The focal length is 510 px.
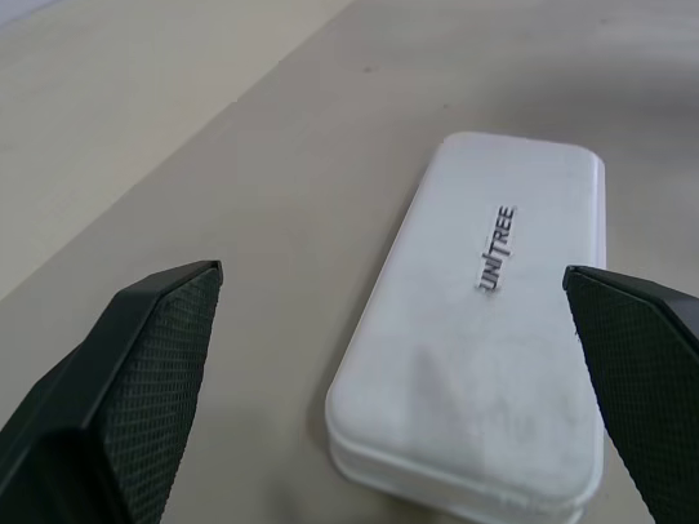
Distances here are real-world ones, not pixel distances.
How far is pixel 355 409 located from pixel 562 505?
6.1cm

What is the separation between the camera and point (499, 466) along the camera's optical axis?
13.9cm

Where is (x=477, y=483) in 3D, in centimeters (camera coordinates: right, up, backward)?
(3.5, -6.0, -13.9)

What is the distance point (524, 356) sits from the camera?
0.527 feet

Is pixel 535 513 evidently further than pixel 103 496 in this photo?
Yes

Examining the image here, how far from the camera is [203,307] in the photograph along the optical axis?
0.301ft

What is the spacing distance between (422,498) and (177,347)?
0.103 metres

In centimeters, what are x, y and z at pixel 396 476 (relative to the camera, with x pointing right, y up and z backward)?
(1.4, -6.2, -14.9)

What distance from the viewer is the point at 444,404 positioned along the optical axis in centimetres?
15.1

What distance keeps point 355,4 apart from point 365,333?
17.74 inches

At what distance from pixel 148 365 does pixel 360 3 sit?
531 mm

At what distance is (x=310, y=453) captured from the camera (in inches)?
6.49

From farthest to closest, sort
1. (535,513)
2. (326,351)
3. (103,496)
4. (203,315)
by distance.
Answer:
(326,351) > (535,513) > (203,315) > (103,496)

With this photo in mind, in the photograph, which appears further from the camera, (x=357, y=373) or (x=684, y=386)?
(x=357, y=373)

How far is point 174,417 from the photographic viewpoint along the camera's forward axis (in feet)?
0.252

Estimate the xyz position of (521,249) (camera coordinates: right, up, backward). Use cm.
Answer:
(6.7, 0.5, -19.9)

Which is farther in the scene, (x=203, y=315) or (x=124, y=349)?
(x=203, y=315)

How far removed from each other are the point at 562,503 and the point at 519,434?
20 mm

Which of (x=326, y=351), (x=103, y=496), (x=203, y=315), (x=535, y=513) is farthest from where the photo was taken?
(x=326, y=351)

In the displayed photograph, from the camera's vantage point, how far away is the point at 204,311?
93 mm

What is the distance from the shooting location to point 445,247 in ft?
0.666

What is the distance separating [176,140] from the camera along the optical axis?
35.1 cm

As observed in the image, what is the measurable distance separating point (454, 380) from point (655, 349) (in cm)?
8.9
